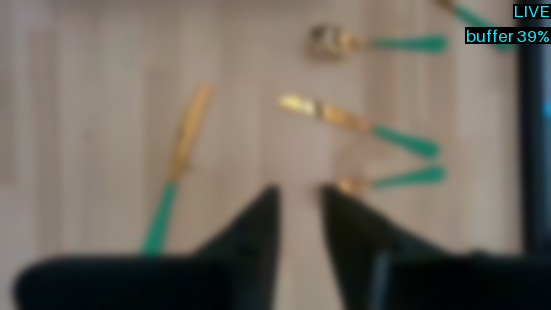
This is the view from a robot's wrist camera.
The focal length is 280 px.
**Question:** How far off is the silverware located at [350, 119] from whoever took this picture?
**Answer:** 0.371 meters

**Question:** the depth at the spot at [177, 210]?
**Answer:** 0.341 meters

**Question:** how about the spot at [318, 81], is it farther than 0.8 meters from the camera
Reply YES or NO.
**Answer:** NO

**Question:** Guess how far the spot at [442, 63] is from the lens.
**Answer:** 0.390 meters

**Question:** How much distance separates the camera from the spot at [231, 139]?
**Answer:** 0.351 meters

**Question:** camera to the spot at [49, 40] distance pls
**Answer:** 0.323 meters

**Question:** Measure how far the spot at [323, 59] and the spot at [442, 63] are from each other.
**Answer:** 0.174 meters

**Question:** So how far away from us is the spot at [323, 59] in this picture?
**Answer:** 0.368 meters

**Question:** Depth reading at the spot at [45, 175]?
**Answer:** 0.321 meters

